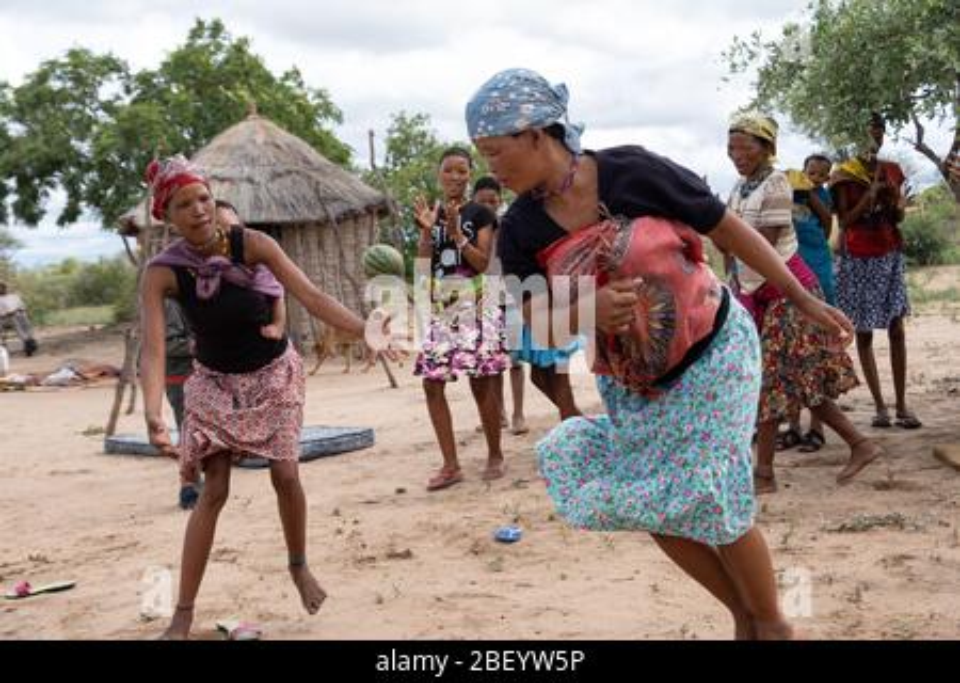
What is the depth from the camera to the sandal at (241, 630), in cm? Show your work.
Edge pixels: (215, 628), (262, 633)
True size across the line of sight ≈ 16.2 cm
Apparent size = sqrt((262 - 215)^2 + (633 - 628)^2) = 47 px
Focal length ≈ 1140 px
Distance = focal length * true size / apparent size = 1140 * 16.2 / 47 = 392.9 cm
